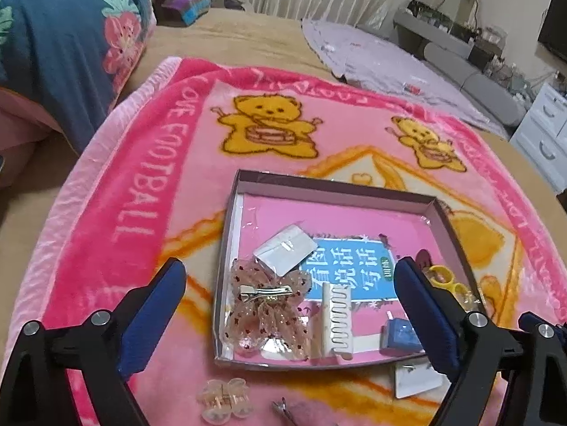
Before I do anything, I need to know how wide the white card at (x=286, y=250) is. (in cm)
4.1
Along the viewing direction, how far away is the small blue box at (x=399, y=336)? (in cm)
22.7
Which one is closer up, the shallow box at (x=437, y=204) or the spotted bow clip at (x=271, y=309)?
spotted bow clip
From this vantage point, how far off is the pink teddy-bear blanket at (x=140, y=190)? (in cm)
32.4
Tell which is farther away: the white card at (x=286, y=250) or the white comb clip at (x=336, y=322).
white card
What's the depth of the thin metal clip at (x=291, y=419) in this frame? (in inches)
6.3
